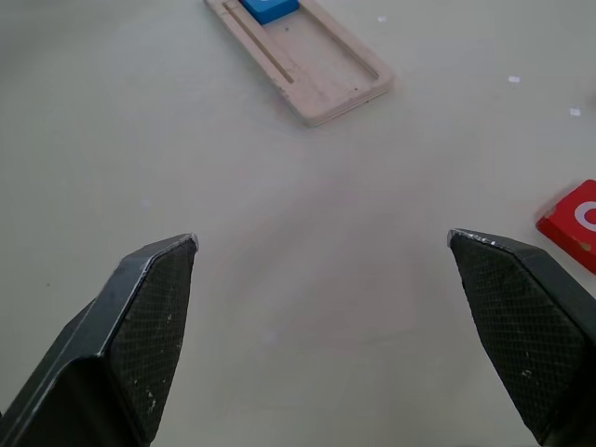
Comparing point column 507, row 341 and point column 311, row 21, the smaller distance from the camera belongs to point column 507, row 341.
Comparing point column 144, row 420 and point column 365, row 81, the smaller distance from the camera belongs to point column 144, row 420.
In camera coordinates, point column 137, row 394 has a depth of 6 cm.
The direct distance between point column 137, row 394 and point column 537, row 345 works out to 7 cm.
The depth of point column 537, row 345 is 7 cm.
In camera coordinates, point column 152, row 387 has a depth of 7 cm.
